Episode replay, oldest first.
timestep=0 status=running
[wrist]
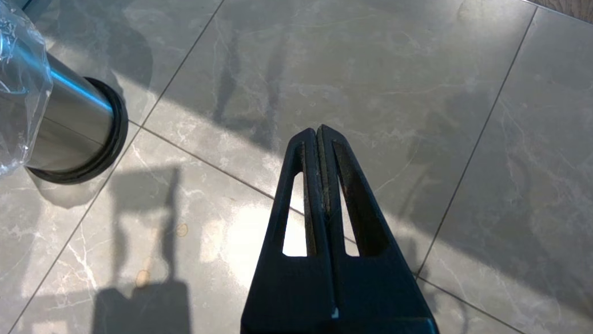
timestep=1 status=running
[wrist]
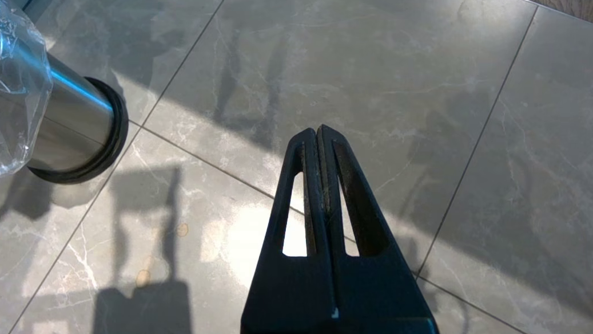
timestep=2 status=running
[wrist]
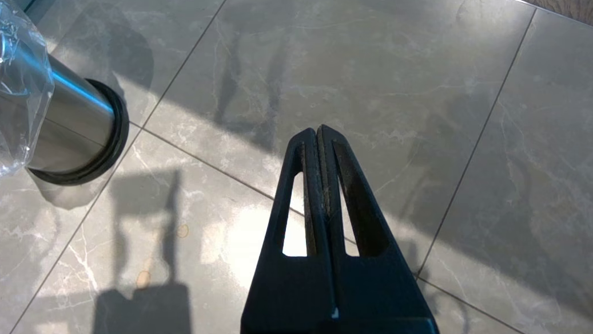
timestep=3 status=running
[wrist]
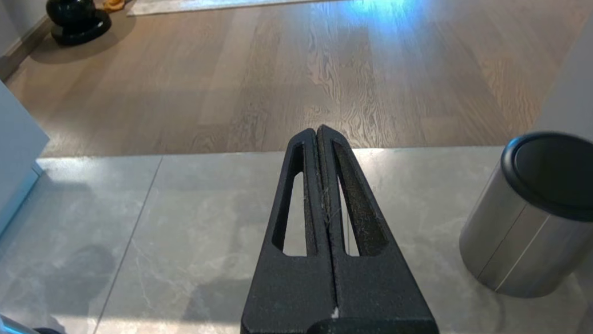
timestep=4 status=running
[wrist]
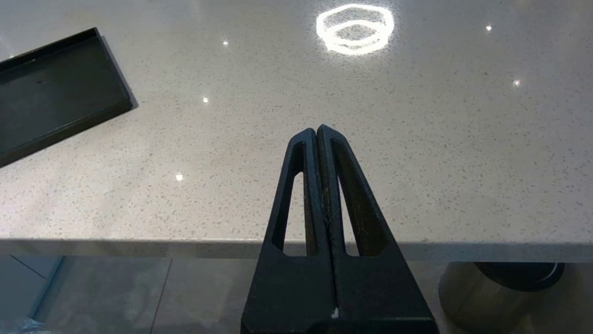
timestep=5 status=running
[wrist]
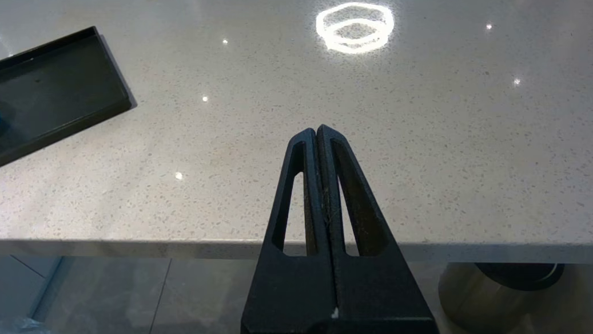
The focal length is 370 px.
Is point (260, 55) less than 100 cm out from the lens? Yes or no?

yes

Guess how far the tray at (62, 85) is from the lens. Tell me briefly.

The depth is 51.6 cm.

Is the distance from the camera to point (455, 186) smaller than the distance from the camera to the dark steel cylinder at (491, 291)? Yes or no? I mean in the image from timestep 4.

yes

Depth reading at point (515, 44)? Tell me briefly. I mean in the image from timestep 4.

It's roughly 47.6 cm from the lens.

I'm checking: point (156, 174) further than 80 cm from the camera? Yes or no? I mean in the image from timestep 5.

no

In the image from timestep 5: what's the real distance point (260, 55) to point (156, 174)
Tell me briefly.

It comes to 22.7 cm.

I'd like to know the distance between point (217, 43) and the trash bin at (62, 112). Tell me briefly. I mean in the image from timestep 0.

Roughly 31.9 cm in a straight line.

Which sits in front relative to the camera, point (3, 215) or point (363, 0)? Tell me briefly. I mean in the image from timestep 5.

Point (3, 215) is closer to the camera.

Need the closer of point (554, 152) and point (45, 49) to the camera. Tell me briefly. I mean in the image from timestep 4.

It's point (554, 152).

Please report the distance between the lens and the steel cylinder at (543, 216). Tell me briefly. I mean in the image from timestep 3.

Close to 61.8 cm.

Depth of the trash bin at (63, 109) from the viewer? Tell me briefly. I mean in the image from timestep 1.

Maybe 57.4 cm.

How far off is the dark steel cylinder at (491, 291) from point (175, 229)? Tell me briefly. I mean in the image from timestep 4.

It comes to 77.1 cm.

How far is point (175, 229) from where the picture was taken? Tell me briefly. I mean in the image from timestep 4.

Depth: 34.6 cm.

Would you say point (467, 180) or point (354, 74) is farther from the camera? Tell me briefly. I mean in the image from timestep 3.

It would be point (354, 74).

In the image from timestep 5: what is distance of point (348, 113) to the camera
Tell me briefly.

Roughly 42.1 cm.

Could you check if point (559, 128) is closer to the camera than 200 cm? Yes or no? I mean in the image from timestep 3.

yes

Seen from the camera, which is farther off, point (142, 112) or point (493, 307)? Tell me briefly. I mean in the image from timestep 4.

That's point (493, 307).

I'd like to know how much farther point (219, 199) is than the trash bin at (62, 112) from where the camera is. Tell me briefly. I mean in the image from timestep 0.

Close to 10.6 cm.

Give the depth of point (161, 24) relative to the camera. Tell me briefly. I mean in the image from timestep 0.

I'd estimate 76.4 cm.

